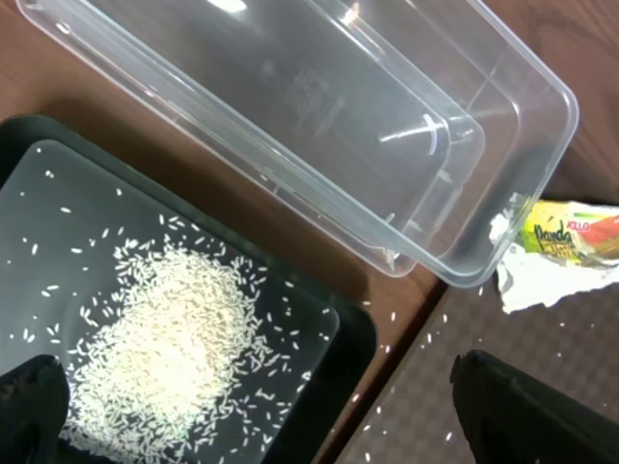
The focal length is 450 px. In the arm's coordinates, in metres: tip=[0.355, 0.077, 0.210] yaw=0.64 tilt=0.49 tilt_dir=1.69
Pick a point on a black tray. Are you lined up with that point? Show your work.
Black tray: pixel (39, 171)
Where the gripper would land: (172, 258)
Error right in the picture ≈ -0.082 m
Error up in the picture ≈ 0.055 m
Picture right, in the arm's axes = (cos(yaw), sin(yaw)) = (cos(0.64), sin(0.64)) = (0.802, 0.597)
Picture up, in the arm's axes = (-sin(yaw), cos(yaw)) = (-0.597, 0.802)
Move = error right * picture right + error up * picture up = -0.082 * (0.802, 0.597) + 0.055 * (-0.597, 0.802) = (-0.099, -0.005) m
New position = tip + move = (0.355, 0.077) + (-0.099, -0.005) = (0.256, 0.072) m
Distance to move = sqrt((-0.099)^2 + (-0.005)^2) = 0.099 m
Lined up (within 0.02 m)? 0.099 >= 0.02, so no
